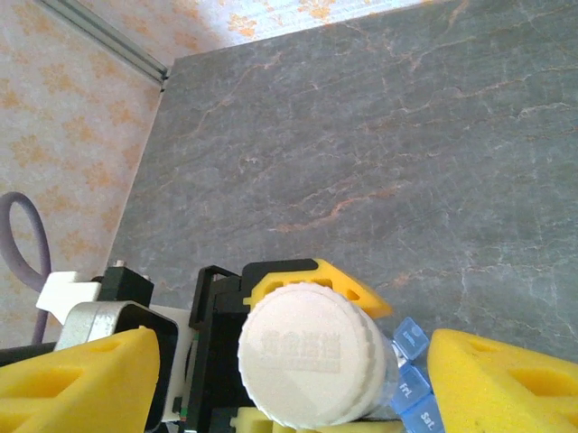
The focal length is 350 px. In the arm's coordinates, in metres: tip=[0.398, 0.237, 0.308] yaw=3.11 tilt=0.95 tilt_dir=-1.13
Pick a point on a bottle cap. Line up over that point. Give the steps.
Bottle cap: pixel (312, 365)
Spot straight below the gripper: (319, 346)
Gap right in the image ≈ -0.002 m
Gap up in the image ≈ -0.005 m
Image right, in the arm's axes = (cos(yaw), sin(yaw)) = (cos(3.11), sin(3.11)) = (-1.000, 0.032)
Image up, in the arm's axes = (-sin(yaw), cos(yaw)) = (-0.032, -1.000)
Move = gap right · image right + gap up · image up = -0.002 · (-1.000, 0.032) + (-0.005) · (-0.032, -1.000) = (0.002, 0.005) m
Goal = tip + move = (0.398, 0.237) + (0.002, 0.005) = (0.400, 0.242) m
Distance to move = √(0.002² + 0.005²) = 0.005 m
Lined up before the move (within 0.02 m)? 0.005 < 0.02, so yes
